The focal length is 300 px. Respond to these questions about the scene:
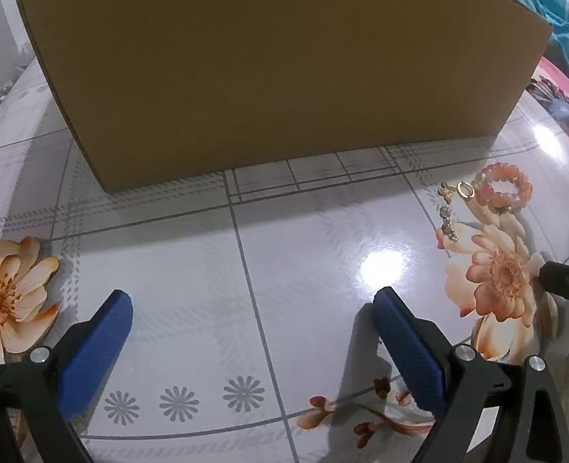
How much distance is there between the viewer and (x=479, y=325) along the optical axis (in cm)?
11.7

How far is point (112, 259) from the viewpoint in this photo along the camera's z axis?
4.71 inches

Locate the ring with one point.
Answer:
(465, 191)

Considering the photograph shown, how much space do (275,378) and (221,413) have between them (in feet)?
0.079

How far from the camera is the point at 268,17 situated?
0.275ft

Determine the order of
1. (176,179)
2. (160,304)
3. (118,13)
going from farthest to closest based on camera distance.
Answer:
(176,179), (160,304), (118,13)

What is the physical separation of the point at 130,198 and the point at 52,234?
49 mm

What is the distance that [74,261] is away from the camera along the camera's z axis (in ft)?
0.381

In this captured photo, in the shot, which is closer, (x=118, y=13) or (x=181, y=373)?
(x=118, y=13)

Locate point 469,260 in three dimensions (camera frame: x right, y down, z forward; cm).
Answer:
(9.8, 1.7, 13.6)

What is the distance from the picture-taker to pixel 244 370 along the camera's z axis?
4.07 inches

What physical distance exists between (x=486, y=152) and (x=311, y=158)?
5.66 inches

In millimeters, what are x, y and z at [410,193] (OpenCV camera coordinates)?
(70, -20, 155)

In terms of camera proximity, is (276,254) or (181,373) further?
(276,254)

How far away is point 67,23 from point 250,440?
159 mm

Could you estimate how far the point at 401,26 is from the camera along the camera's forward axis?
0.318 feet

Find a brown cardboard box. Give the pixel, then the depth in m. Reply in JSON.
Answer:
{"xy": [276, 63], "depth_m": 0.103}

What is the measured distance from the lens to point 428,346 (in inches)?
2.99

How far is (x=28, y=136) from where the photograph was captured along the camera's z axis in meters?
0.155
